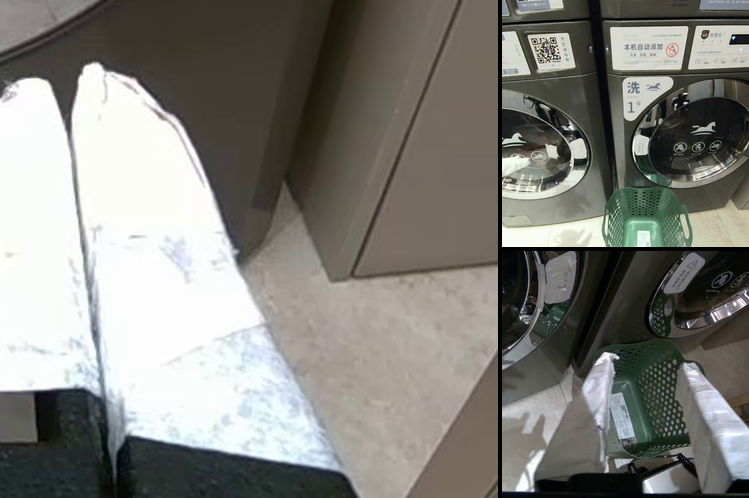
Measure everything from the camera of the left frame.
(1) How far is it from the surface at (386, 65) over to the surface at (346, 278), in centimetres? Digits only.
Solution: 22.4
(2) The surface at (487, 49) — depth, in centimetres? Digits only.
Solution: 74.5
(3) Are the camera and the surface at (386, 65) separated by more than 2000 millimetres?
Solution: No
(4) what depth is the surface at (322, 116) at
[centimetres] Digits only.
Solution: 86.0
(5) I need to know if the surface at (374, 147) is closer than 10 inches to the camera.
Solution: No
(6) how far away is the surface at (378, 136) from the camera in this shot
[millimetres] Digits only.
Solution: 811
